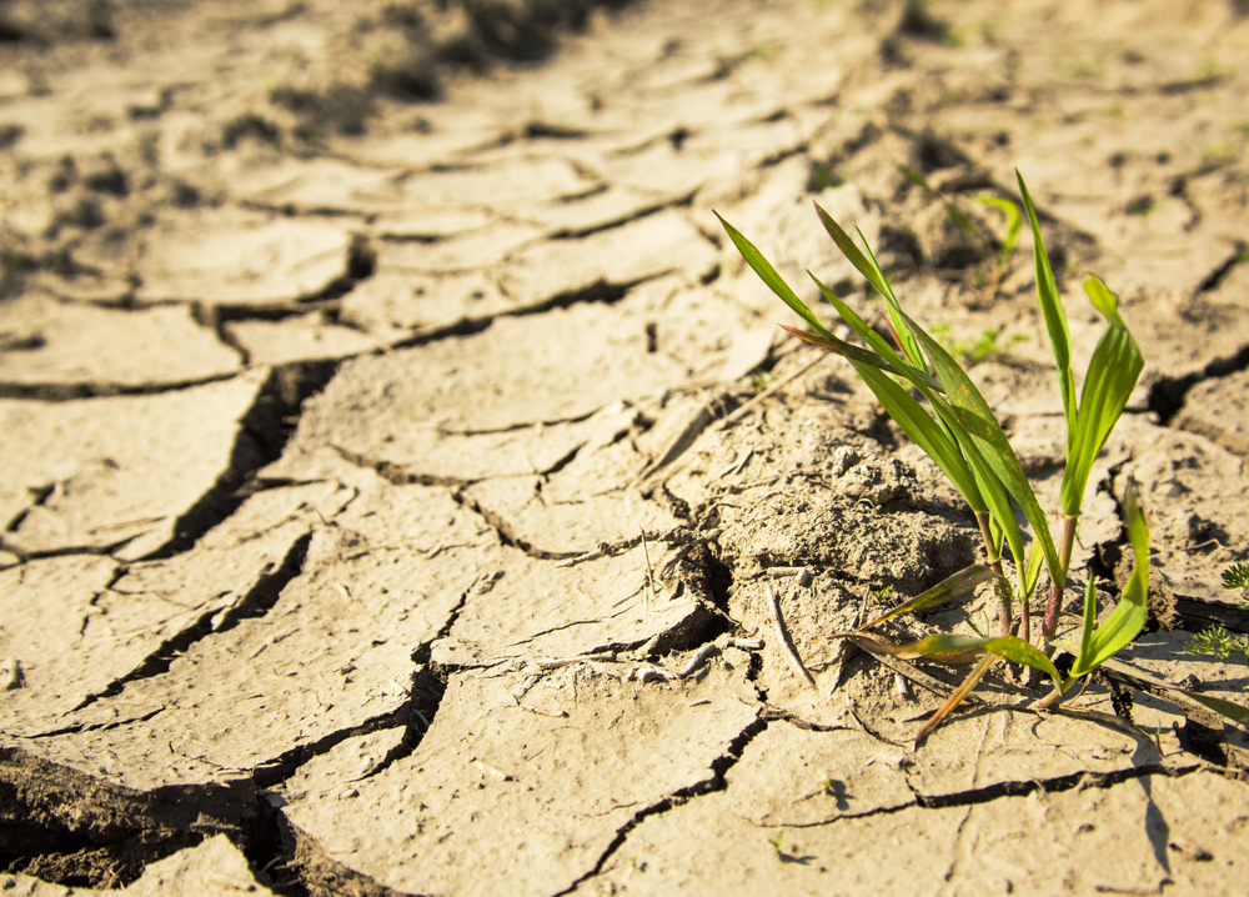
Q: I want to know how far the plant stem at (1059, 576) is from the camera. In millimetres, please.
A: Approximately 255 millimeters.
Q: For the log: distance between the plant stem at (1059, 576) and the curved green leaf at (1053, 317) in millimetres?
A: Approximately 68 millimeters.
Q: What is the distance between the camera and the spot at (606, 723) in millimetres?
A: Approximately 275 millimeters.
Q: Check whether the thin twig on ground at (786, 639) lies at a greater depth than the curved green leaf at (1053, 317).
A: Yes.
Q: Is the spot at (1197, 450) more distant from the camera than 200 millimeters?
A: Yes.
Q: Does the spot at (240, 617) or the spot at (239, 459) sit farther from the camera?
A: The spot at (239, 459).
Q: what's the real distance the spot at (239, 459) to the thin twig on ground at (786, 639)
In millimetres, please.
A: Approximately 254 millimeters.
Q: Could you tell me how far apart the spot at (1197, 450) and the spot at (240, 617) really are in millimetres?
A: Approximately 343 millimeters.
